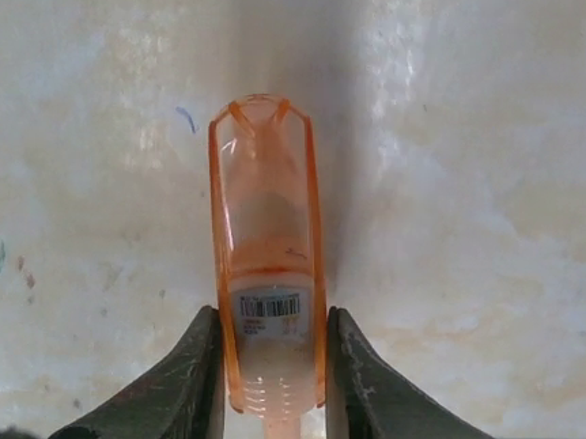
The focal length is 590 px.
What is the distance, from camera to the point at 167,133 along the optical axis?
5.30 inches

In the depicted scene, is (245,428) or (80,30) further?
(245,428)

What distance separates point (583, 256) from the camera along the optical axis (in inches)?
6.01

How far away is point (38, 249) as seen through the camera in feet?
0.49

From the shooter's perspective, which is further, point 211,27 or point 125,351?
point 125,351

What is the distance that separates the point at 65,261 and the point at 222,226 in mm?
51

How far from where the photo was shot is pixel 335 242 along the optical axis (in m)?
0.15

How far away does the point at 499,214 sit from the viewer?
0.478ft

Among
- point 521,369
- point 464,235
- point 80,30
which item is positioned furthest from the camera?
point 521,369

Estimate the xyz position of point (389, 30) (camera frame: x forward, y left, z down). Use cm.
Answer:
(12.4, -2.0, -3.9)

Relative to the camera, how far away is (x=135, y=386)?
9.4 centimetres

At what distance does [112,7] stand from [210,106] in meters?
0.03

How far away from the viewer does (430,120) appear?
133mm

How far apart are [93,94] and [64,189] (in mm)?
26

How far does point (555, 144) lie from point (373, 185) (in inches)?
1.70

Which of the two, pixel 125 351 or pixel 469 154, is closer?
pixel 469 154

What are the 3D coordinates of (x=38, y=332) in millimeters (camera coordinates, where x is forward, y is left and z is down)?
(164, 71, 32)

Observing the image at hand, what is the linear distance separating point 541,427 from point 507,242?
0.247ft

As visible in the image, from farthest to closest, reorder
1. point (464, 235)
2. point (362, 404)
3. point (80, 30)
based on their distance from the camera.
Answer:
point (464, 235) > point (80, 30) > point (362, 404)

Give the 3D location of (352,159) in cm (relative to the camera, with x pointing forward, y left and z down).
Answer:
(13.8, -1.4, -1.4)

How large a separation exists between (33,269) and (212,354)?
0.07m

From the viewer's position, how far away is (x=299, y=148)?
116mm

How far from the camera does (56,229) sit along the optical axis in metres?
0.15
